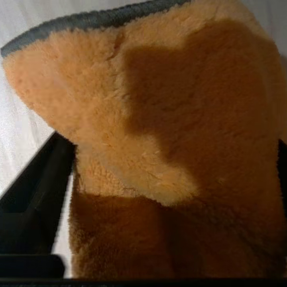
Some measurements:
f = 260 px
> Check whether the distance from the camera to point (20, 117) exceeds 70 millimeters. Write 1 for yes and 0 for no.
1
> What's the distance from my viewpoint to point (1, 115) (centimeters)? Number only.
17.1
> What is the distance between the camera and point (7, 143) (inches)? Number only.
6.8
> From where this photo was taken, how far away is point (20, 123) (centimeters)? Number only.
17.2
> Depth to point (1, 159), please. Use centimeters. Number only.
17.5
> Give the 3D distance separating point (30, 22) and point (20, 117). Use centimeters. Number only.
6.1
